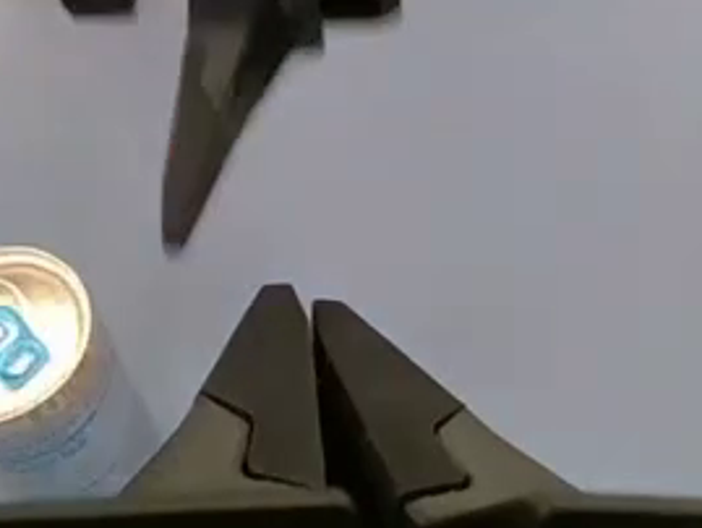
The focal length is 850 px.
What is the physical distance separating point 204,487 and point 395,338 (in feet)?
0.99

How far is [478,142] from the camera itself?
0.42m

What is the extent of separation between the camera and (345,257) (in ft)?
1.25

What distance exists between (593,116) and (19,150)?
28.9 centimetres

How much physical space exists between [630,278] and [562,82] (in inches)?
4.55

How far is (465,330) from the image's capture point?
36.2 centimetres

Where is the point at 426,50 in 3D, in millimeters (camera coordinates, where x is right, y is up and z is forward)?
(39, 114, 452)

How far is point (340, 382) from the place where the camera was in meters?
0.08

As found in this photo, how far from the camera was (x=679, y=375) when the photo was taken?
0.35 metres

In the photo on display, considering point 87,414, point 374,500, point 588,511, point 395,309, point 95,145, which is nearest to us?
point 588,511

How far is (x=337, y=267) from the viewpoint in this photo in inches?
14.92

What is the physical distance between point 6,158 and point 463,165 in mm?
230

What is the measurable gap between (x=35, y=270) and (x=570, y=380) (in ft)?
0.71

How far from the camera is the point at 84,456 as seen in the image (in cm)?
23.2

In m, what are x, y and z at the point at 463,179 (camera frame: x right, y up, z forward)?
(0.051, 0.040, 0.406)

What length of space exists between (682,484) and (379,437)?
28.6cm

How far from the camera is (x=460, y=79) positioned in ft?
1.44

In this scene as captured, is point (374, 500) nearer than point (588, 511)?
No

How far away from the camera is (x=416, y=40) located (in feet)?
1.50

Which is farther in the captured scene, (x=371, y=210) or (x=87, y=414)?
(x=371, y=210)

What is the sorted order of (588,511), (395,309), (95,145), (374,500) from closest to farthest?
(588,511)
(374,500)
(395,309)
(95,145)

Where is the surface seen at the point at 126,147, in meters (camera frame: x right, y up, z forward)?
(-0.115, 0.059, 0.417)

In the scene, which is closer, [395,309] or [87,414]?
[87,414]
